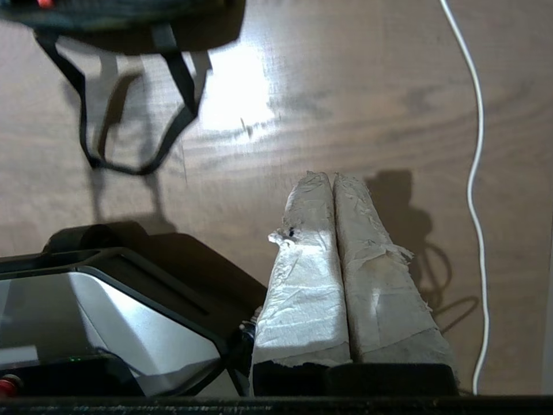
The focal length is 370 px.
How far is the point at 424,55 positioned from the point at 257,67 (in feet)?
0.83

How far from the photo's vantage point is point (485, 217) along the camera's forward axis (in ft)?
1.93

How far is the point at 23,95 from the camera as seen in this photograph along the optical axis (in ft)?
1.96

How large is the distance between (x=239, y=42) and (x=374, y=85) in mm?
215

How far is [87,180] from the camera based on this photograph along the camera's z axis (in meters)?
0.62

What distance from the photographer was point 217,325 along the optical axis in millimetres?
417

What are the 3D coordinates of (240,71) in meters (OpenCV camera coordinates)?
(-0.054, -0.207, 0.568)

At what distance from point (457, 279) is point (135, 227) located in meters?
0.55

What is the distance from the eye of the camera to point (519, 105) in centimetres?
55.1

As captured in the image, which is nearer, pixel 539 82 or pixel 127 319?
pixel 127 319

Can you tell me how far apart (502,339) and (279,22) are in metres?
0.65

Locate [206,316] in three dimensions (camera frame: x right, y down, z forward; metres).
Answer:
(-0.079, 0.124, 0.422)

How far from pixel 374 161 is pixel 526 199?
262 millimetres

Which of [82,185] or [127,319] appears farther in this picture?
[82,185]

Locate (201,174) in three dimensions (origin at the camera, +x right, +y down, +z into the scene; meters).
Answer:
(-0.119, -0.052, 0.603)

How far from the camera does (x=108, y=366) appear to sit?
0.39 m

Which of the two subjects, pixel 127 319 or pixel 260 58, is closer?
pixel 127 319

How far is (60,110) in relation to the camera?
1.960ft

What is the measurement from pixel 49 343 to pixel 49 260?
8.4 centimetres

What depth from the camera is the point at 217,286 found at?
2.103ft

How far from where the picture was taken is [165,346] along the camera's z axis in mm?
389
